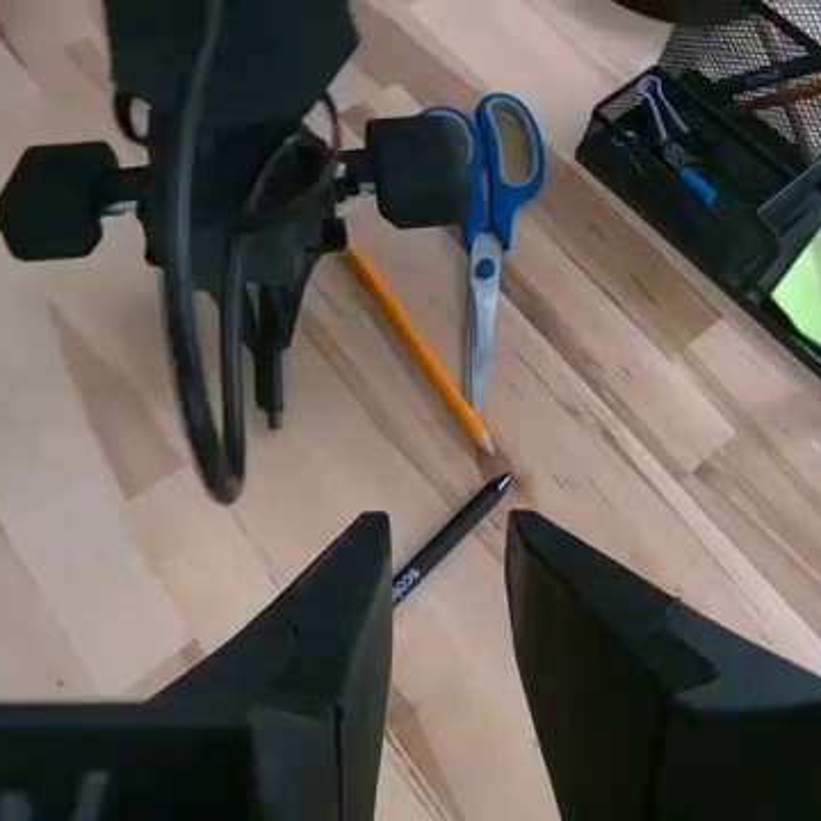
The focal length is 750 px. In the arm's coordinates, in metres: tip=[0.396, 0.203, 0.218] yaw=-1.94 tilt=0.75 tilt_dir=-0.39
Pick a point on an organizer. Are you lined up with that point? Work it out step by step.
Organizer: pixel (797, 160)
Going straight down, the gripper lands at: (406, 658)
Offset right in the image ≈ 0.204 m
Offset up in the image ≈ 0.243 m
Image right, in the arm's axes = (cos(yaw), sin(yaw)) = (cos(-1.94), sin(-1.94)) = (-0.361, -0.933)
Image up, in the arm's axes = (-sin(yaw), cos(yaw)) = (0.933, -0.361)
Move = offset right · image right + offset up · image up = 0.204 · (-0.361, -0.933) + 0.243 · (0.933, -0.361) = (0.153, -0.278) m
Goal = tip + move = (0.396, 0.203) + (0.153, -0.278) = (0.549, -0.075) m
Distance to move = √(0.153² + (-0.278)²) = 0.317 m
Lined up (within 0.02 m)? 0.317 ≥ 0.02, so no
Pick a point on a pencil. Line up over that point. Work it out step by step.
Pencil: pixel (397, 315)
Going straight down, the gripper lands at: (406, 658)
Offset right in the image ≈ -0.003 m
Offset up in the image ≈ 0.165 m
Image right, in the arm's axes = (cos(yaw), sin(yaw)) = (cos(-1.94), sin(-1.94)) = (-0.361, -0.933)
Image up, in the arm's axes = (-sin(yaw), cos(yaw)) = (0.933, -0.361)
Move = offset right · image right + offset up · image up = -0.003 · (-0.361, -0.933) + 0.165 · (0.933, -0.361) = (0.155, -0.057) m
Goal = tip + move = (0.396, 0.203) + (0.155, -0.057) = (0.551, 0.146) m
Distance to move = √(0.155² + (-0.057)²) = 0.165 m
Lined up before moving (within 0.02 m)? 0.165 ≥ 0.02, so no
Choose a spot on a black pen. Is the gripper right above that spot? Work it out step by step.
Black pen: pixel (477, 509)
Going straight down, the gripper lands at: (406, 658)
Offset right in the image ≈ 0.033 m
Offset up in the image ≈ 0.065 m
Image right, in the arm's axes = (cos(yaw), sin(yaw)) = (cos(-1.94), sin(-1.94)) = (-0.361, -0.933)
Image up, in the arm's axes = (-sin(yaw), cos(yaw)) = (0.933, -0.361)
Move = offset right · image right + offset up · image up = 0.033 · (-0.361, -0.933) + 0.065 · (0.933, -0.361) = (0.049, -0.054) m
Goal = tip + move = (0.396, 0.203) + (0.049, -0.054) = (0.445, 0.149) m
Distance to move = √(0.049² + (-0.054)²) = 0.073 m
Lined up (within 0.02 m)? 0.073 ≥ 0.02, so no
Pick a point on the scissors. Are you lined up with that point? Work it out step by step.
Scissors: pixel (498, 194)
Going straight down, the gripper lands at: (406, 658)
Offset right in the image ≈ 0.052 m
Offset up in the image ≈ 0.238 m
Image right, in the arm's axes = (cos(yaw), sin(yaw)) = (cos(-1.94), sin(-1.94)) = (-0.361, -0.933)
Image up, in the arm's axes = (-sin(yaw), cos(yaw)) = (0.933, -0.361)
Move = offset right · image right + offset up · image up = 0.052 · (-0.361, -0.933) + 0.238 · (0.933, -0.361) = (0.203, -0.134) m
Goal = tip + move = (0.396, 0.203) + (0.203, -0.134) = (0.599, 0.069) m
Distance to move = √(0.203² + (-0.134)²) = 0.243 m
Lined up (within 0.02 m)? 0.243 ≥ 0.02, so no
